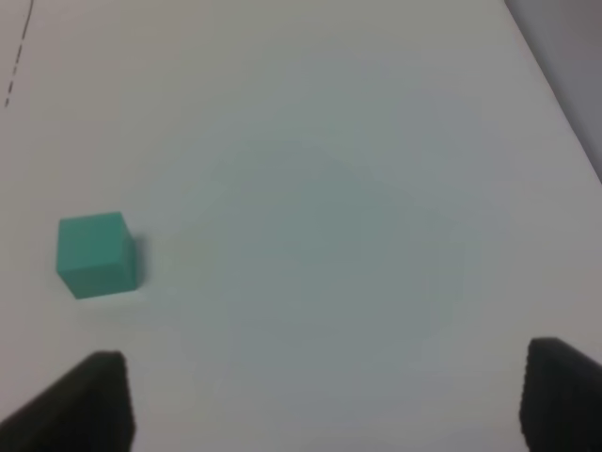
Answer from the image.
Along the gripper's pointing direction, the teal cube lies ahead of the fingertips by 245 mm.
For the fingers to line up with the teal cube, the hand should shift 132 mm to the left.
